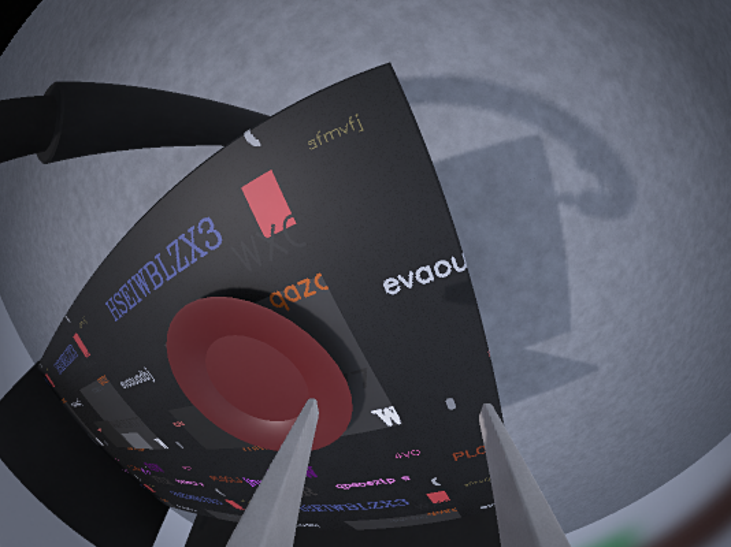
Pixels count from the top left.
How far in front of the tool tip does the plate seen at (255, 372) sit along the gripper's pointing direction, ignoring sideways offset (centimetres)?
9.4cm.
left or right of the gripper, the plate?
Left.
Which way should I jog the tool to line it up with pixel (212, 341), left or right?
Left.
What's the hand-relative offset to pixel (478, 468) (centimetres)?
Right: 9.8cm / down: 22.2cm / forward: 9.8cm.
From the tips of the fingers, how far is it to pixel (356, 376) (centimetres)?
12.4cm.
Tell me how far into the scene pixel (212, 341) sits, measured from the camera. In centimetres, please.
21.0cm.
